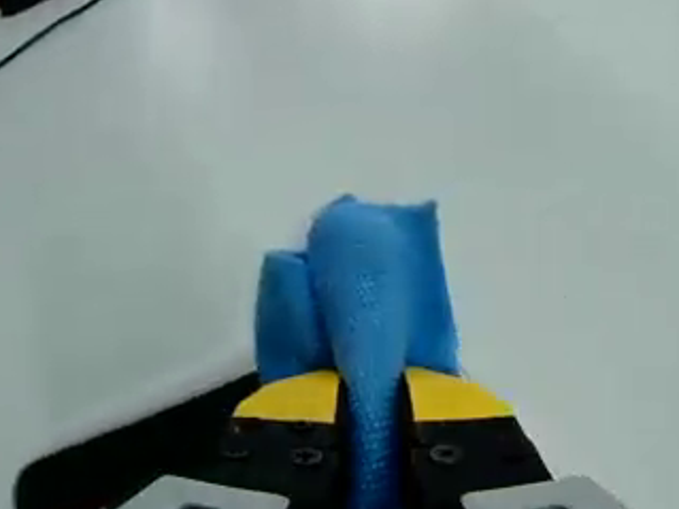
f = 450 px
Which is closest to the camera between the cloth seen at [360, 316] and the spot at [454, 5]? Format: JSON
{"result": "cloth seen at [360, 316]"}
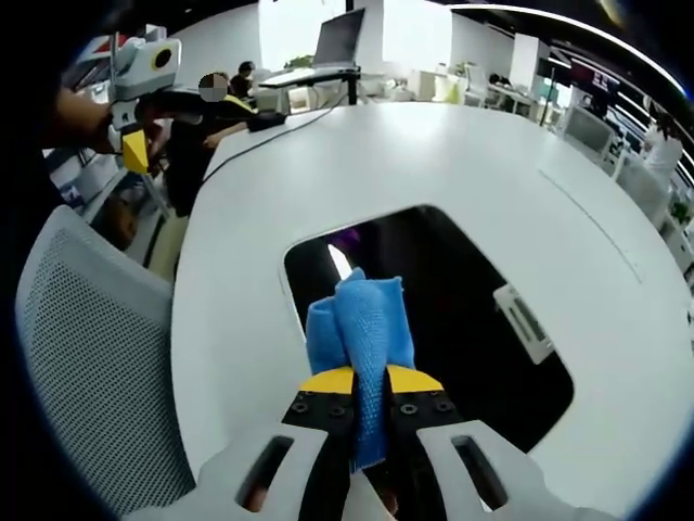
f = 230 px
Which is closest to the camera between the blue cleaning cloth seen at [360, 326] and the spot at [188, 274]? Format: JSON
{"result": "blue cleaning cloth seen at [360, 326]"}
